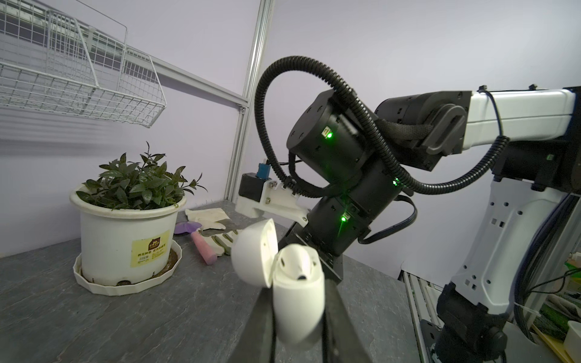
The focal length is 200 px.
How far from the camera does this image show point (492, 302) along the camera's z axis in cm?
29.6

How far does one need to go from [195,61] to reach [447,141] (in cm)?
67.5

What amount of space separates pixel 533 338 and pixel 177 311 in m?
0.85

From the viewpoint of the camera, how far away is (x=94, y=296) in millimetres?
329

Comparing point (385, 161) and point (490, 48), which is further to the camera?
point (490, 48)

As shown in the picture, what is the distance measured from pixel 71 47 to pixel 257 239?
538 mm

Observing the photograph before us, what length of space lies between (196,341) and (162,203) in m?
0.21

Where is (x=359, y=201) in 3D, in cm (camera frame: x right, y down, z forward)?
(5.9, 1.9, 18.1)

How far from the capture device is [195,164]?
72.2 centimetres

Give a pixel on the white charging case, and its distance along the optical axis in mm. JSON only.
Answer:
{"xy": [298, 315], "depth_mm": 73}

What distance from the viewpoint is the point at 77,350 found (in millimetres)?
258

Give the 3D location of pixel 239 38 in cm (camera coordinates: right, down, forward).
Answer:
(-19.4, -47.5, 73.3)

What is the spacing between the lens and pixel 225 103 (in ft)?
2.50

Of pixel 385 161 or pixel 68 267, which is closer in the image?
pixel 385 161

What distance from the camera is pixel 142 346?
0.922 ft

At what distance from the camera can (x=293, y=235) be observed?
197 millimetres

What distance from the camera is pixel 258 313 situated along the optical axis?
0.244ft

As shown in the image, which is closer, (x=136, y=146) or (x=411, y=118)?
(x=411, y=118)
